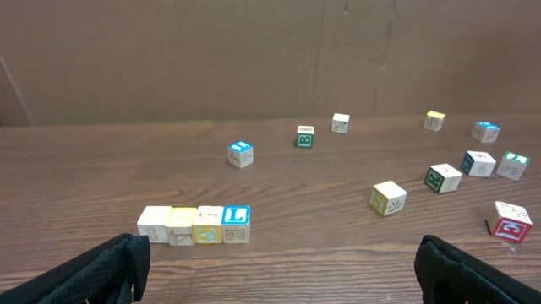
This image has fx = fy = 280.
What's the range from the camera to point (450, 95)?

61.8 cm

I need the depth offset of point (382, 41) relative to point (27, 229), please.

22.0 cm

How far off is point (321, 211) from whoever took this picture?

35.5 cm

What is the distance between the camera and point (400, 40)?

54.5 cm

distance point (300, 38) and point (321, 211)

34.7 cm

